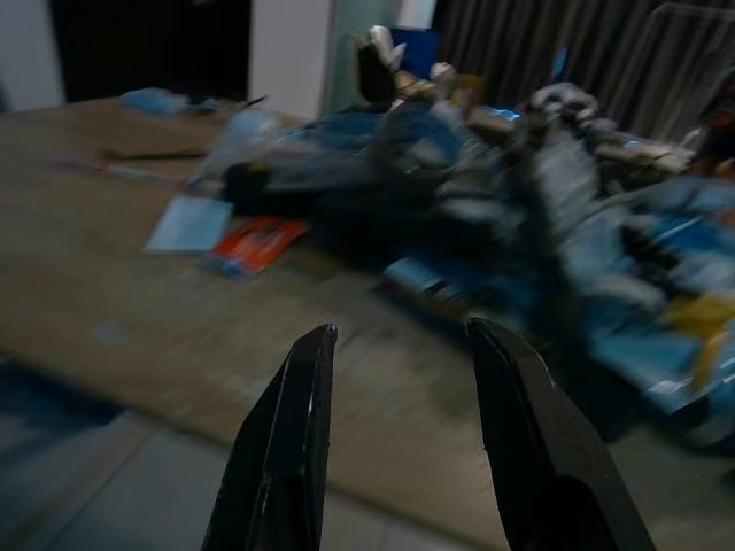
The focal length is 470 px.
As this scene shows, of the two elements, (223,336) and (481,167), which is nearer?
(223,336)

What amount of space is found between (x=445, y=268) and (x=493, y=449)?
0.26 meters

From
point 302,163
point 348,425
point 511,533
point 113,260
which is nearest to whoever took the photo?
point 511,533

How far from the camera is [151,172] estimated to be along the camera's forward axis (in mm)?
473

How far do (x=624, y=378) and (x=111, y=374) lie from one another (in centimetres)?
26.2

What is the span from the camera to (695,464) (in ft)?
0.78

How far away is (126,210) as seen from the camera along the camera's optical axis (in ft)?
1.27

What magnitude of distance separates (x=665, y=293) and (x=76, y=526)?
1.00 meters

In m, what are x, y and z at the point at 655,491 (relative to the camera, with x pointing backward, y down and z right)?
(-0.221, 0.105, 0.135)

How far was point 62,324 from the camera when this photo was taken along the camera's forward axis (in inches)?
10.17

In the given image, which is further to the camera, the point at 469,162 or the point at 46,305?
the point at 469,162

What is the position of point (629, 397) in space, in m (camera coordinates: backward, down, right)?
(-0.261, 0.072, 0.146)

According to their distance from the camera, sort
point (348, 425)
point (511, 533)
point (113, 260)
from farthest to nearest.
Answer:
1. point (113, 260)
2. point (348, 425)
3. point (511, 533)

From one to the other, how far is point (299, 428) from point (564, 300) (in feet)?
0.81

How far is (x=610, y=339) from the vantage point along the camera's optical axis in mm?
261

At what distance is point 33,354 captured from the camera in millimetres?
238

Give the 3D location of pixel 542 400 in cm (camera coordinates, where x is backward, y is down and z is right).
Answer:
(-7.7, 2.2, 2.9)

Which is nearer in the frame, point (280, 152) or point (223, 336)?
point (223, 336)

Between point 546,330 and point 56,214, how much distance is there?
0.37 meters

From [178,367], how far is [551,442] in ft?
0.71

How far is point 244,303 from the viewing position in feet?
0.99

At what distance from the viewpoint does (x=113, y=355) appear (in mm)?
245

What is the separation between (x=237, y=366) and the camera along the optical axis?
25.1 cm
